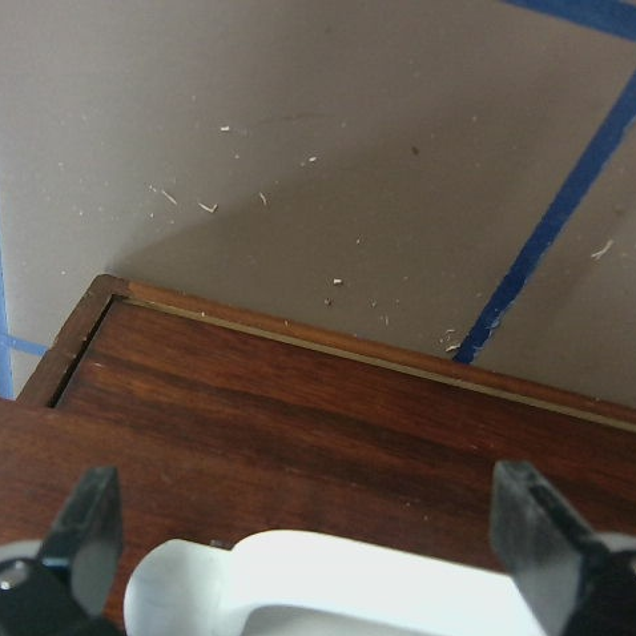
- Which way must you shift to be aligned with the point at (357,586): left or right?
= right
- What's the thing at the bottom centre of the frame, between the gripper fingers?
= It's a smooth, glossy white object with rounded edges.
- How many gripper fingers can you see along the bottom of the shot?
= Two
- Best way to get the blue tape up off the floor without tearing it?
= Peel slowly from one end
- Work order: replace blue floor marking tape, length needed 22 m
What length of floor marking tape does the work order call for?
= 22 m
